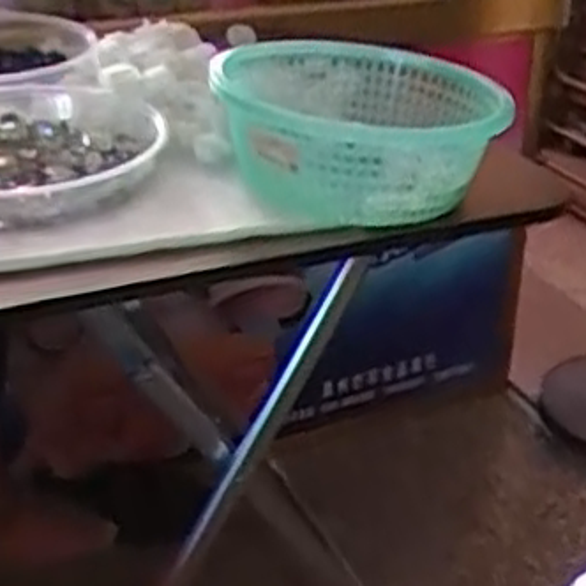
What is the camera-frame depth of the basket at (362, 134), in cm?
86.6
